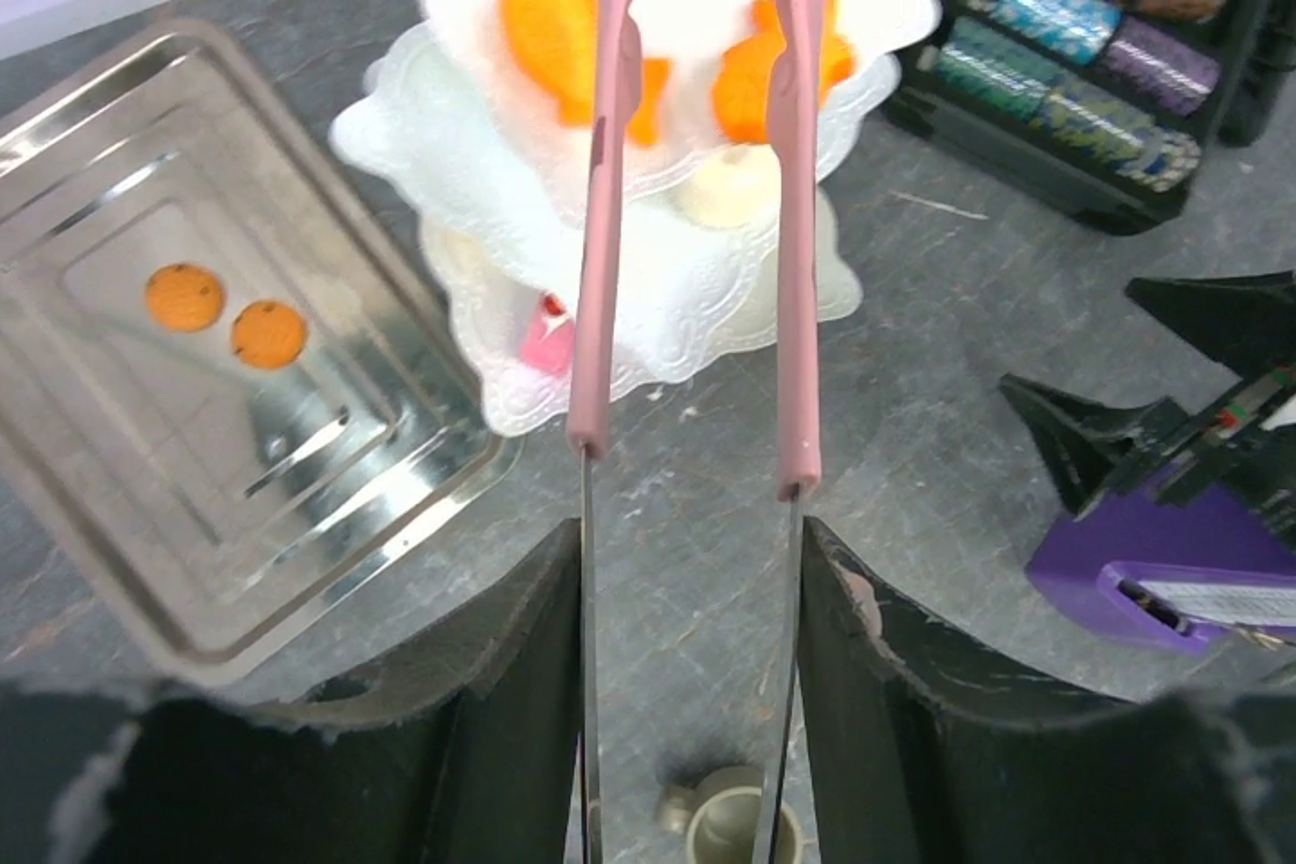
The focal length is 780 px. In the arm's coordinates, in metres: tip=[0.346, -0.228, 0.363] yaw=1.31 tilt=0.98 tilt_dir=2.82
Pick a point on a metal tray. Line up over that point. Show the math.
Metal tray: pixel (231, 486)
Where the gripper would land: (652, 515)
Error right in the image ≈ -0.256 m
Error up in the image ≈ 0.019 m
Image right, in the arm's axes = (cos(yaw), sin(yaw)) = (cos(1.31), sin(1.31)) = (0.258, 0.966)
Image up, in the arm's axes = (-sin(yaw), cos(yaw)) = (-0.966, 0.258)
Move = error right · image right + error up · image up = -0.256 · (0.258, 0.966) + 0.019 · (-0.966, 0.258) = (-0.084, -0.242) m
Goal = tip + move = (0.346, -0.228) + (-0.084, -0.242) = (0.262, -0.470) m
Length of the move = √((-0.084)² + (-0.242)²) = 0.256 m
Already lined up (within 0.02 m)? 0.256 ≥ 0.02, so no
